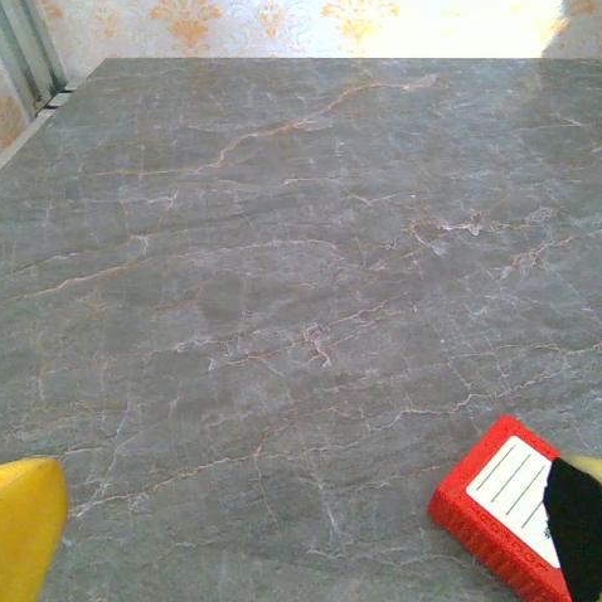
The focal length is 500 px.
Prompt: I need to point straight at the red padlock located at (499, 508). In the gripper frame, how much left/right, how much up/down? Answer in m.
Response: right 0.06; down 0.04

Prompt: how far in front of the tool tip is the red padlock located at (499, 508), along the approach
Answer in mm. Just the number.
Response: 34

